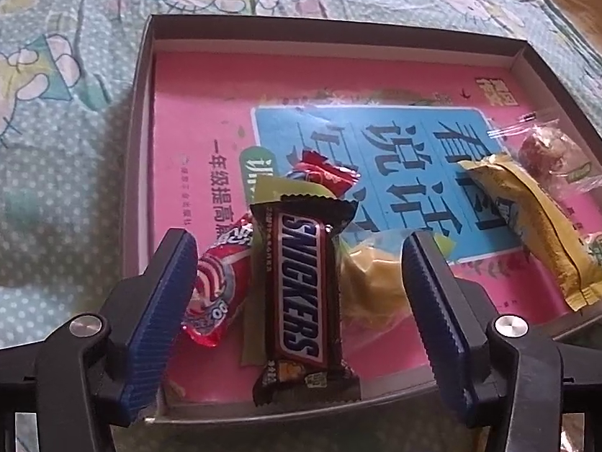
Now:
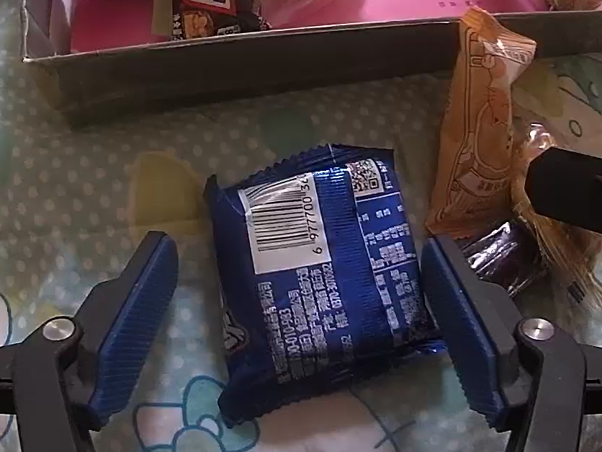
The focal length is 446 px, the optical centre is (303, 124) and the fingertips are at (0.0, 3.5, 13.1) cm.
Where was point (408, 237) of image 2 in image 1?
out of view
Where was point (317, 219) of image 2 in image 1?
out of view
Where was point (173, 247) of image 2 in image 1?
out of view
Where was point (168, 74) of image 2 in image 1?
[267, 426]
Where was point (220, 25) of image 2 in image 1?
[311, 373]
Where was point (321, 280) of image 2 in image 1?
out of view
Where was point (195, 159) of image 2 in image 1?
out of view
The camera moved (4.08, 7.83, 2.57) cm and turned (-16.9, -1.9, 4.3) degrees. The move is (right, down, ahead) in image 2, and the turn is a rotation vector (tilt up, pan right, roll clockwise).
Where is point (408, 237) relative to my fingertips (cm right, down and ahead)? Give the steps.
Same point in image 1: out of view, so can't triangulate
Estimated depth ≈ 12.2 cm
Right of the camera ≈ 3.0 cm
Down from the camera ≈ 3.2 cm
From the fingertips = (right, down, depth) − fingertips = (3.0, 3.2, 12.2) − (0.0, 3.5, 13.1) = (3.0, -0.3, -0.9) cm
Between the fingers? maybe
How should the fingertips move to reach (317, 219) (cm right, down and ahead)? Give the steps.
Same point in image 1: out of view, so can't triangulate
Estimated depth ≈ 11.9 cm
Right of the camera = (x − centre x) × depth / focal length = (317 − 303) × 11.9 / 446 = 0.4 cm
Down from the camera = (y − centre y) × depth / focal length = (219 − 124) × 11.9 / 446 = 2.5 cm
From the fingertips = (right, down, depth) − fingertips = (0.4, 2.5, 11.9) − (0.0, 3.5, 13.1) = (0.4, -1.0, -1.2) cm
Between the fingers? maybe
